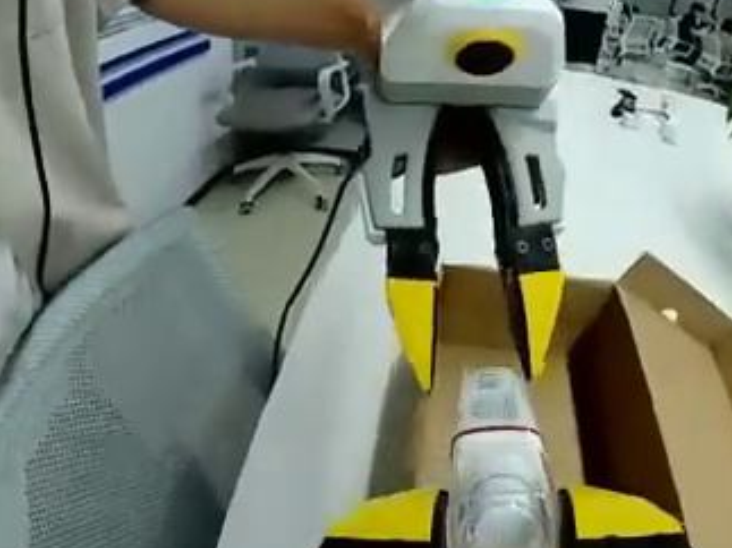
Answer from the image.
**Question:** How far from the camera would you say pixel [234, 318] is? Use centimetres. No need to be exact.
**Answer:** 41 centimetres

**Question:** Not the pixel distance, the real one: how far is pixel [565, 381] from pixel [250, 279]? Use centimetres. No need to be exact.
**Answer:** 162 centimetres

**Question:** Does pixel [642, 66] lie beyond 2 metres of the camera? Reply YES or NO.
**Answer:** YES

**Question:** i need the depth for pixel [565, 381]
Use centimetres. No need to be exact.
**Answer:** 39 centimetres

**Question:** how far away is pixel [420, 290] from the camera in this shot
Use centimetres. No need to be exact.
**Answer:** 20 centimetres

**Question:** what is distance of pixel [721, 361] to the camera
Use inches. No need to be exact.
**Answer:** 14 inches

